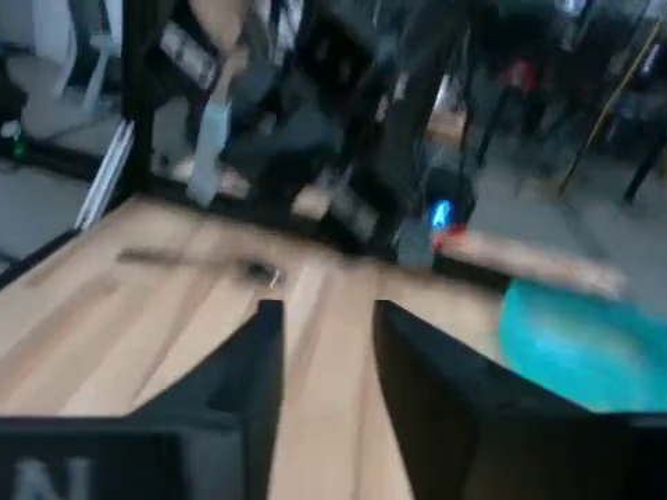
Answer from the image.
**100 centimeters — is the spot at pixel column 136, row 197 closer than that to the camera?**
yep

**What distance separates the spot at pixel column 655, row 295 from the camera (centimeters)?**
roughly 269.8 centimeters

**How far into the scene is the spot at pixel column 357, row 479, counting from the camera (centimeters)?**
roughly 35.1 centimeters

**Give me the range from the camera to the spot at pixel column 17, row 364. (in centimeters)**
roughly 35.9 centimeters

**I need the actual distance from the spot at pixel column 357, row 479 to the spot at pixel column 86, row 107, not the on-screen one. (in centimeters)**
roughly 227.1 centimeters

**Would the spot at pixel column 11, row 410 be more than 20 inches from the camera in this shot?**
nope

